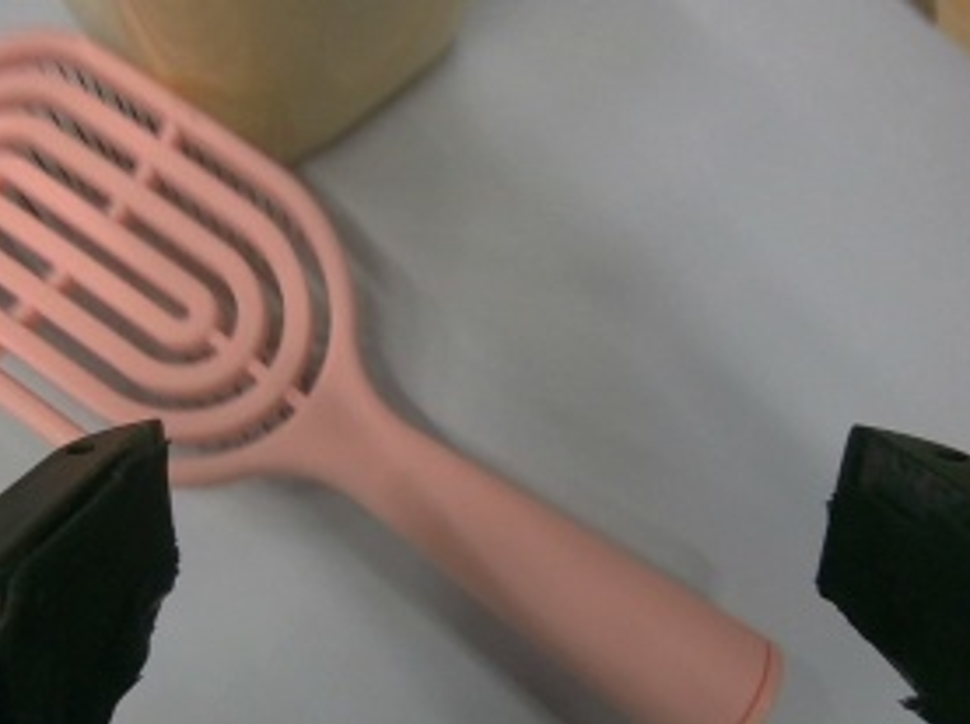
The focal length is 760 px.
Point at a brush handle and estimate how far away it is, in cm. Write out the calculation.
Position in the image: (684, 669)
Edges: (497, 613), (569, 519)
Size in pixels = sqrt((569 - 497)^2 + (613 - 519)^2) = 118 px
Physical size ≈ 2.4 cm
Depth = focal length * physical size / size in pixels = 760 * 2.4 / 118 = 15.5 cm
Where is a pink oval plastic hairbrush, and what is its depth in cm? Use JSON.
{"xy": [71, 236], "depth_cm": 16.0}
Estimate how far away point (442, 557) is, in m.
0.159
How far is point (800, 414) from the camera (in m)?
0.192
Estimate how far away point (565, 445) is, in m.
0.186
